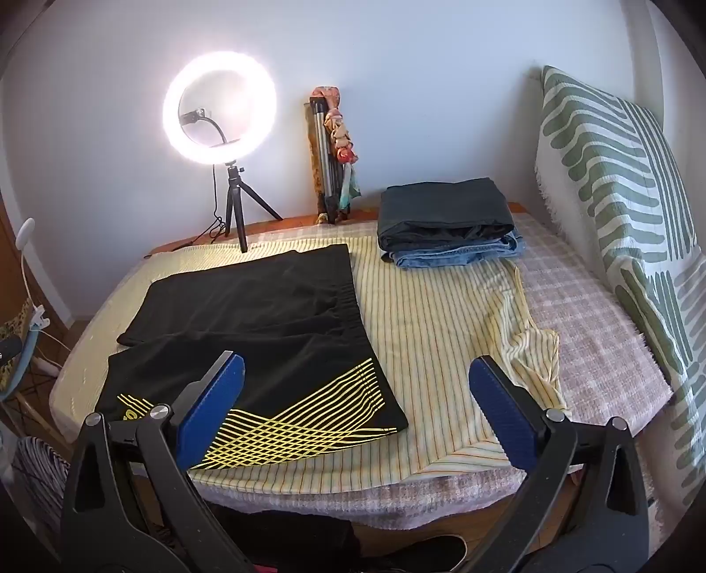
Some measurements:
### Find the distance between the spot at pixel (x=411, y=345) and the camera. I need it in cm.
Its depth is about 32 centimetres.

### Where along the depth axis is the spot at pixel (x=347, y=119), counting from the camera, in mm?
It's roughly 532 millimetres from the lens.

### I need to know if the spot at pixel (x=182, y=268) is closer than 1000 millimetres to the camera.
Yes

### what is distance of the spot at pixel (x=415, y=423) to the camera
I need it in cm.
Depth: 24 centimetres.

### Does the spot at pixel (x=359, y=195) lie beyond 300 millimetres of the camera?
Yes

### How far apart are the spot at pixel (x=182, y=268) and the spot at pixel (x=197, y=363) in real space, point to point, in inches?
My estimate is 13 inches.

